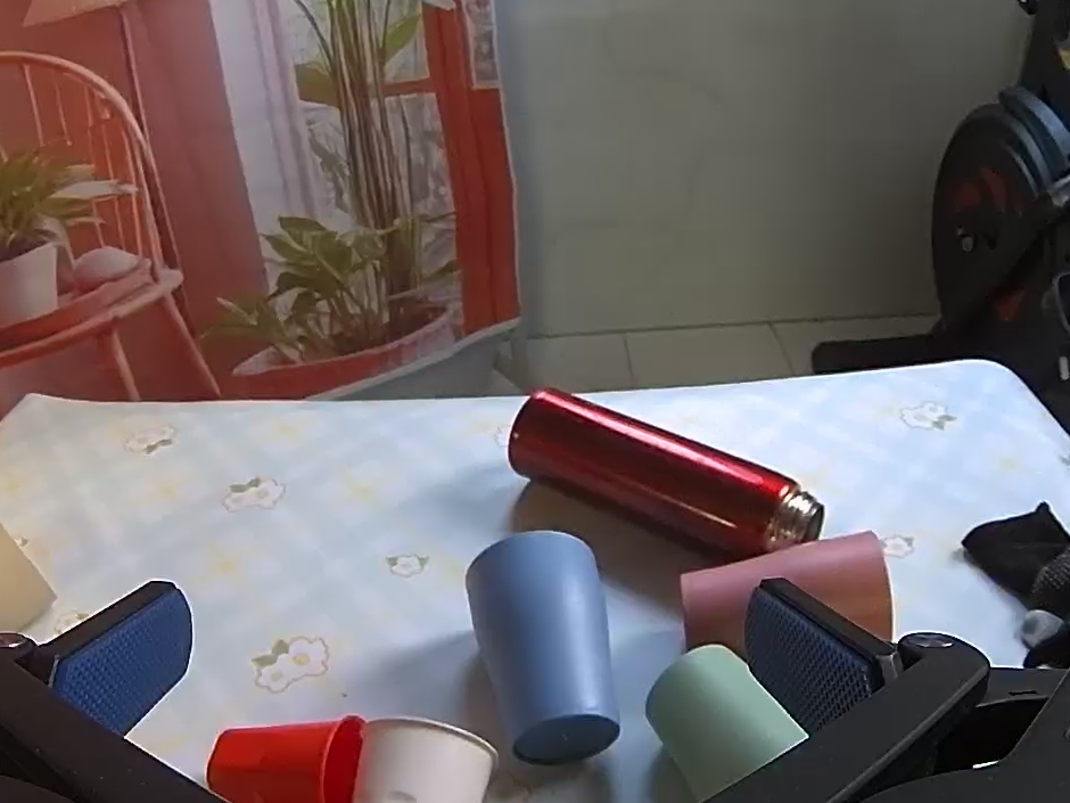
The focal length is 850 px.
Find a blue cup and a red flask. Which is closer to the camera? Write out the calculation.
Blue cup: pixel (548, 645), depth: about 40.1 cm
Red flask: pixel (660, 468), depth: about 51.1 cm
Compare the depths: 40.1 < 51.1
Closer: blue cup
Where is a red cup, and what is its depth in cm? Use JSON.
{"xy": [281, 767], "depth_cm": 35.4}
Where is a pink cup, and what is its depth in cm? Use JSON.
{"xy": [834, 573], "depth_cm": 39.8}
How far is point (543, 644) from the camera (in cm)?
40.1
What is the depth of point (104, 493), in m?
0.627
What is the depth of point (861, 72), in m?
1.359
